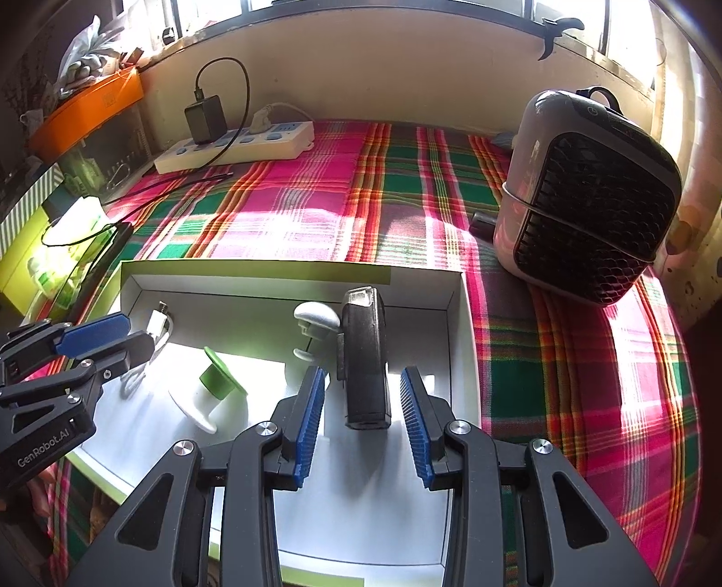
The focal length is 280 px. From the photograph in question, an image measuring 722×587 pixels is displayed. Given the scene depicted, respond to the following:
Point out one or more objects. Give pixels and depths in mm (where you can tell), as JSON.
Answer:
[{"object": "grey-and-black fan heater", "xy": [590, 190]}, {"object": "small white knob", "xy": [316, 320], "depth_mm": 136}, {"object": "black charger", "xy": [205, 120], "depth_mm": 286}, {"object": "green-and-white spool", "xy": [211, 386], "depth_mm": 114}]

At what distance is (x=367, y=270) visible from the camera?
145 millimetres

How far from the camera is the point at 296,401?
0.092m

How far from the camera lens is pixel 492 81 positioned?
0.936 ft

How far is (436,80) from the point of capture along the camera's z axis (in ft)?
1.016

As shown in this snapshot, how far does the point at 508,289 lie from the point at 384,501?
0.501ft

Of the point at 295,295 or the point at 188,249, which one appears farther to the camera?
the point at 188,249

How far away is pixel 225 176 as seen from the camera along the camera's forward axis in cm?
28.9

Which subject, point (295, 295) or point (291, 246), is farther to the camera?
point (291, 246)

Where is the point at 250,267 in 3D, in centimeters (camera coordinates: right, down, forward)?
(-6.4, -1.5, 15.2)

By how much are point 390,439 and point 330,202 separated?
0.641ft

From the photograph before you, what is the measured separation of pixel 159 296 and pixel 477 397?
222 mm

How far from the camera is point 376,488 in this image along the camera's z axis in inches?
4.21

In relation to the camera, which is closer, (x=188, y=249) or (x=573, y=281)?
(x=573, y=281)

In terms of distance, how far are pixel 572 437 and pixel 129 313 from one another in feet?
1.056

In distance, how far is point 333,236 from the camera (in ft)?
0.691

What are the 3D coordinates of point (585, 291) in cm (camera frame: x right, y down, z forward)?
(15.3, -0.3, 14.7)

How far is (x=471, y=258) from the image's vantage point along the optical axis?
0.634 feet
